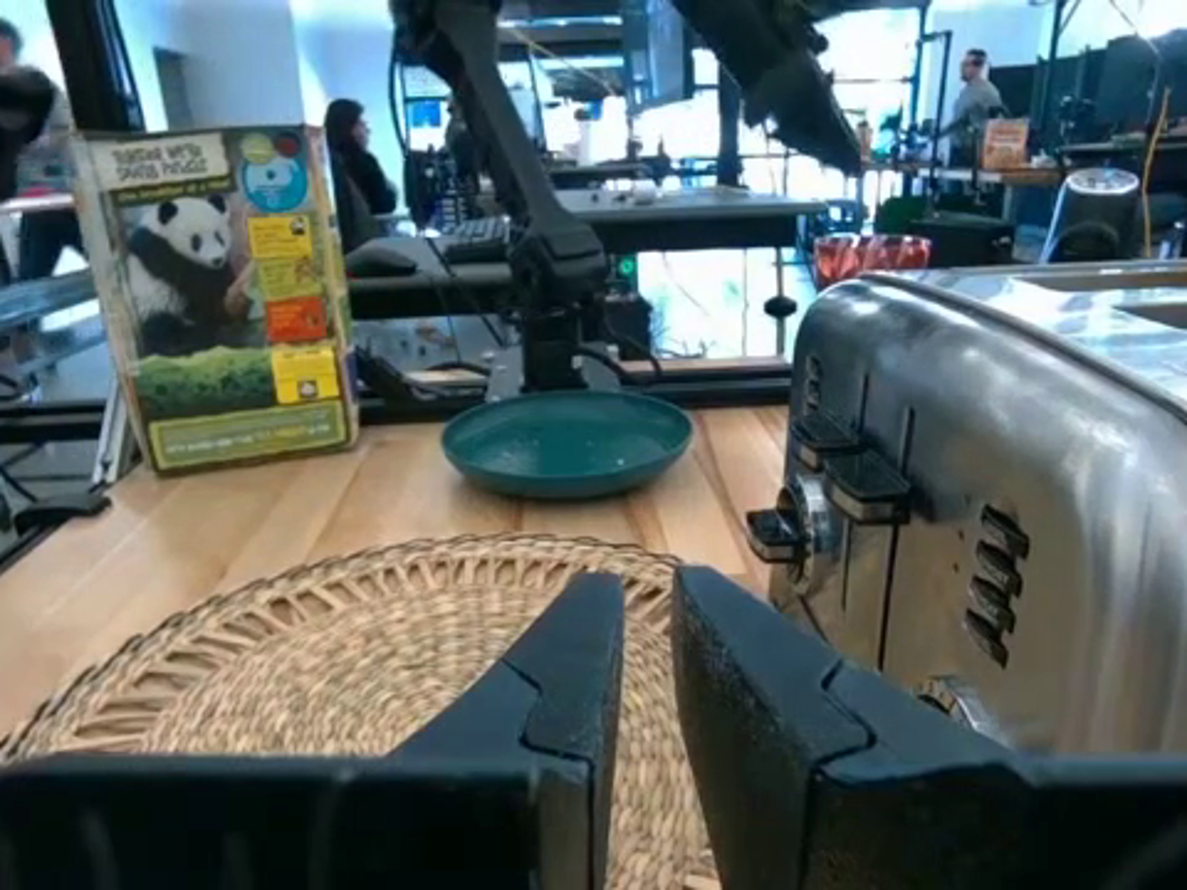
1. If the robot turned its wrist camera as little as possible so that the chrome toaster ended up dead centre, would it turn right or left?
Right
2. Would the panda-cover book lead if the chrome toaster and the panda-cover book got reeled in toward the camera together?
No
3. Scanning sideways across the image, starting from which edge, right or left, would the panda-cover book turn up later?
Right
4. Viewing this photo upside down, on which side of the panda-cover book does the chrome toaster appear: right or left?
Left
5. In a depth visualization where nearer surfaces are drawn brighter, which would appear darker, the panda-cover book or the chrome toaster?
The panda-cover book
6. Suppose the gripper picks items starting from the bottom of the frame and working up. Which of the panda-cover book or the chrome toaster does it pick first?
The chrome toaster
